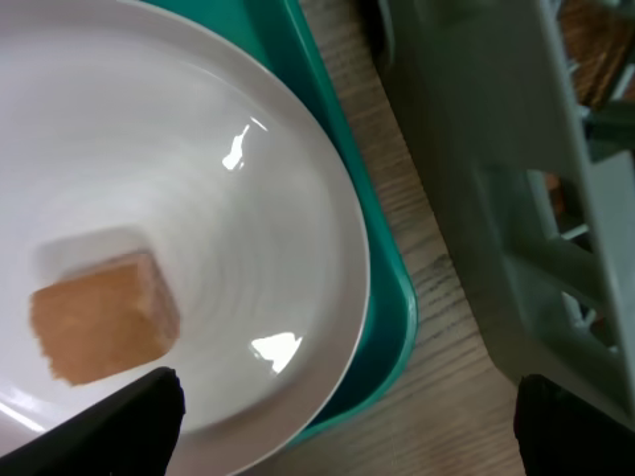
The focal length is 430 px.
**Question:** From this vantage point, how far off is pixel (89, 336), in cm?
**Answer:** That's 15.4 centimetres.

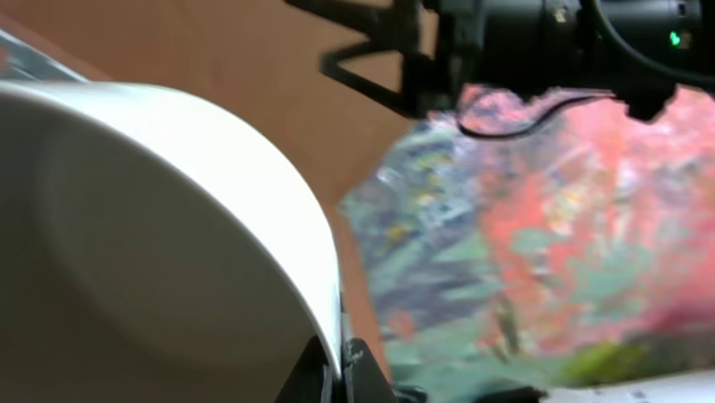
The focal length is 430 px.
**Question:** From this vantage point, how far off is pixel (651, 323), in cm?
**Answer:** That's 122.5 centimetres.

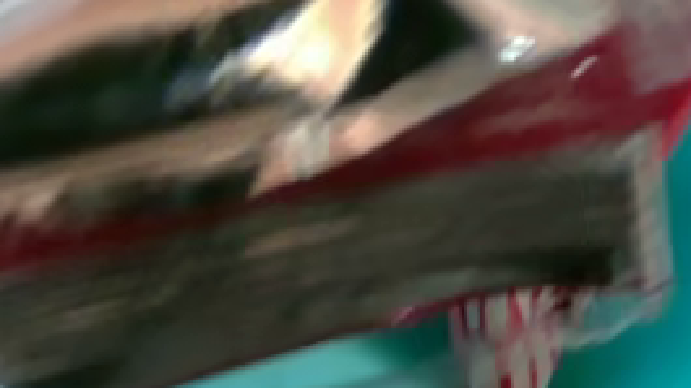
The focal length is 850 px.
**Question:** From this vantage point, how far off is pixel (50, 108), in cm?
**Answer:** That's 7.3 centimetres.

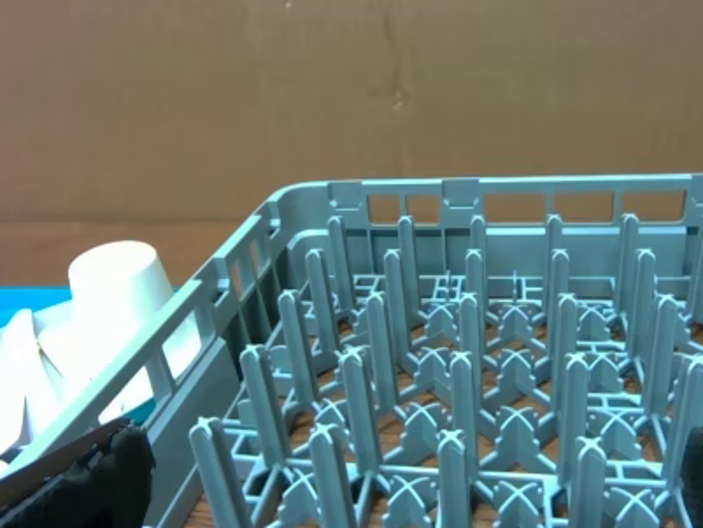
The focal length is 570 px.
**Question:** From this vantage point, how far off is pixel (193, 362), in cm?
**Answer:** That's 33.7 centimetres.

